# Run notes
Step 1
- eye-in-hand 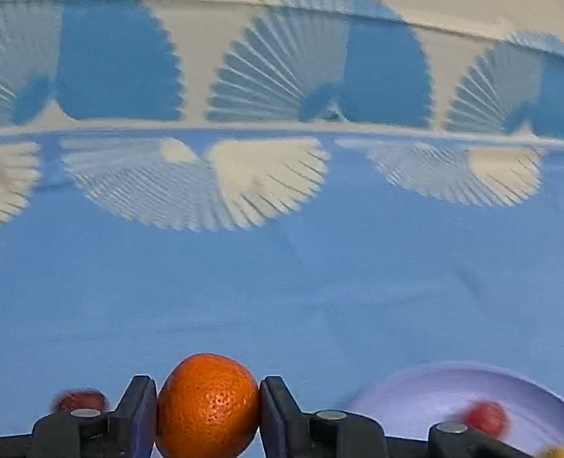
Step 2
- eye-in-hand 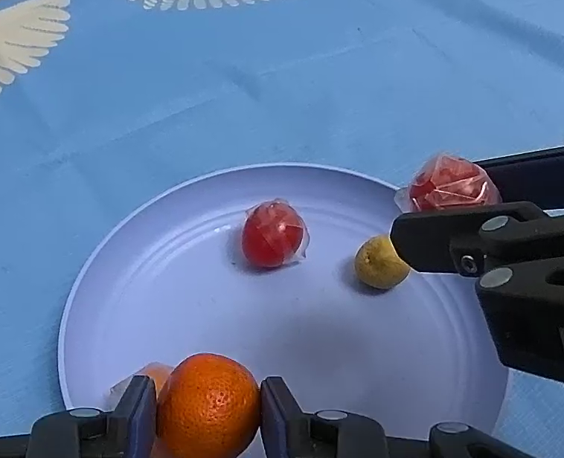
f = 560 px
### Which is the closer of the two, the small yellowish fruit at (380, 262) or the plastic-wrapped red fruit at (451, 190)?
plastic-wrapped red fruit

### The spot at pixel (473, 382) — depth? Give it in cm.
23.2

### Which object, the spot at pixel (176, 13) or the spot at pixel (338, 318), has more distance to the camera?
spot at pixel (176, 13)

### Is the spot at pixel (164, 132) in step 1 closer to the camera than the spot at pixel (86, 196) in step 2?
nope

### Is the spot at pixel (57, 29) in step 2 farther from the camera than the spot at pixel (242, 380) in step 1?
yep

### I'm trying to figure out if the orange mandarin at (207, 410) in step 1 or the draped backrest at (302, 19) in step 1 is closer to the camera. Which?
orange mandarin

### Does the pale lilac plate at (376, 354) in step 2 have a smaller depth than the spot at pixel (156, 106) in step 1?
yep

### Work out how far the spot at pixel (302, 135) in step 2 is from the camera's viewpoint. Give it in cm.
36.5

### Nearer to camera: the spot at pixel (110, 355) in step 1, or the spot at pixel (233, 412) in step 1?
spot at pixel (233, 412) in step 1

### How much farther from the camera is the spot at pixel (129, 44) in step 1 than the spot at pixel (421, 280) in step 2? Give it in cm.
24.9

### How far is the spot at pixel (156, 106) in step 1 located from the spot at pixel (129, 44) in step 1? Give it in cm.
7.2

